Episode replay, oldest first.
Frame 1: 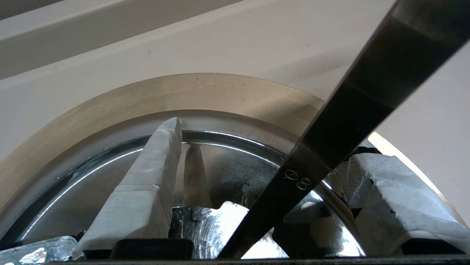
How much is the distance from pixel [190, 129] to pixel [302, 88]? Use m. 0.071
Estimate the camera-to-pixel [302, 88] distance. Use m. 0.143
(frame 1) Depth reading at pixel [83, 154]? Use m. 0.132
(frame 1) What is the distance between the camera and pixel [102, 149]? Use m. 0.132
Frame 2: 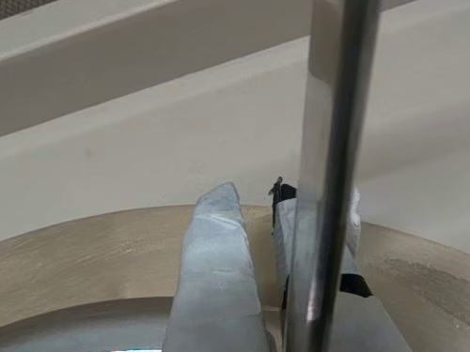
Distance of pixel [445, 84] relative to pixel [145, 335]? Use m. 0.103
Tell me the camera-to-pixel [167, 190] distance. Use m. 0.165
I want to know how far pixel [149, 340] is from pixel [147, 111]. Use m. 0.071
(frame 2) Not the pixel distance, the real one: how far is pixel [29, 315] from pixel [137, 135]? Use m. 0.060
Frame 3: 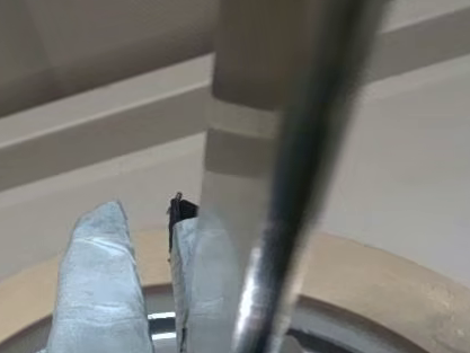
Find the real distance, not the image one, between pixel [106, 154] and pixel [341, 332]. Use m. 0.118
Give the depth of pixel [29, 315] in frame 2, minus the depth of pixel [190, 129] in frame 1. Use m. 0.021
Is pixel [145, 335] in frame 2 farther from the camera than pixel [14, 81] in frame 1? No
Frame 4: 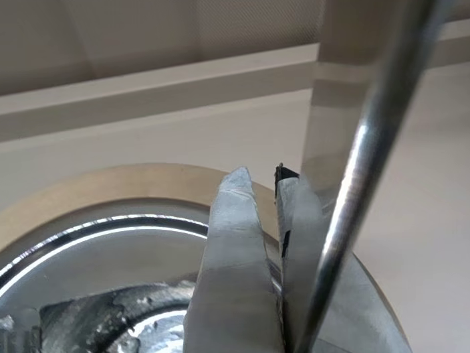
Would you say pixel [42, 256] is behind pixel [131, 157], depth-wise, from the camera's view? No
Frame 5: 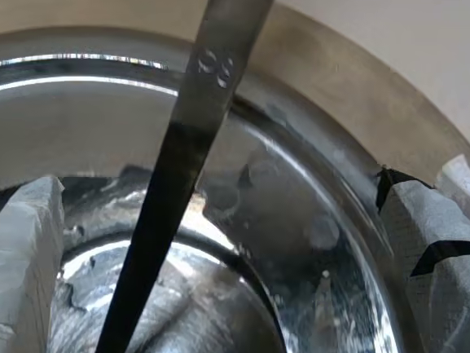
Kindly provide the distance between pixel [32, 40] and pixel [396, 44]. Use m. 0.127
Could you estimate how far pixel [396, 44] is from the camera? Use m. 0.194
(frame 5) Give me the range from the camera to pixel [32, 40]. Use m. 0.177
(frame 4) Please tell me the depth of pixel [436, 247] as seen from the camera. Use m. 0.258
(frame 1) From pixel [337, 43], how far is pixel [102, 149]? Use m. 0.153
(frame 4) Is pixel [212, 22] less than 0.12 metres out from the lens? No
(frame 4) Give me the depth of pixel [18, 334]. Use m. 0.215
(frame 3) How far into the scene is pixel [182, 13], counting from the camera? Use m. 0.284
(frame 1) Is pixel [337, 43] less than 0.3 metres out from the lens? Yes
